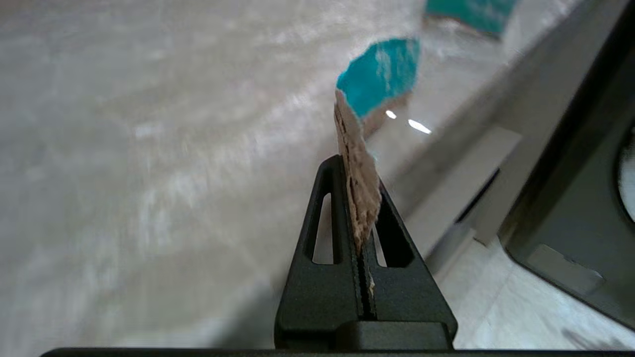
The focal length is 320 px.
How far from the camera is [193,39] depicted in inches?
10.45

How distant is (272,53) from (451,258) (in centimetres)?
98.4

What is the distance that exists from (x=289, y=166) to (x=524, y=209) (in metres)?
0.963

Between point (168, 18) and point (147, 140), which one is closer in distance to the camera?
point (147, 140)

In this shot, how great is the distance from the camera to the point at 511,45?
0.204 meters

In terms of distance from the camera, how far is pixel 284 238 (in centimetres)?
12.3

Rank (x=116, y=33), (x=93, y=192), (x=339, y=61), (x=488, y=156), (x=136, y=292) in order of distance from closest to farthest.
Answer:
(x=136, y=292) → (x=93, y=192) → (x=339, y=61) → (x=116, y=33) → (x=488, y=156)

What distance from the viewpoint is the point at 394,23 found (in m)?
0.245

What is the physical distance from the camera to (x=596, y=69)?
59.7cm

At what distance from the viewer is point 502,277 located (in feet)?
3.177

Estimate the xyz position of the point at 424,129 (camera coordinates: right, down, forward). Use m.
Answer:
(0.053, -0.026, 0.157)

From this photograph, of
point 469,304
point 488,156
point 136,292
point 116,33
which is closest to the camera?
point 136,292

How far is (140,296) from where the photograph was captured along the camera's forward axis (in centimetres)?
11.2

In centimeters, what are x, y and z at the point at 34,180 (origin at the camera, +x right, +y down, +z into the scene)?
(-14.0, -0.1, 16.1)

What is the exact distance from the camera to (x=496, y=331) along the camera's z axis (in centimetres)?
87.1

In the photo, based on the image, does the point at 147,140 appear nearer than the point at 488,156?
Yes

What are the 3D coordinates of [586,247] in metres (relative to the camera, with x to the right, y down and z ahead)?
(0.681, 0.161, 0.801)

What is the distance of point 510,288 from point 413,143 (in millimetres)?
1009

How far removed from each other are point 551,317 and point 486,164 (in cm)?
52.1

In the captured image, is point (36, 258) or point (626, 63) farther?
point (626, 63)

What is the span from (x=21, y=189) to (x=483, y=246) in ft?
3.757

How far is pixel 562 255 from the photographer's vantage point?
2.829 ft

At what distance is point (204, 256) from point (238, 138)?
69 millimetres
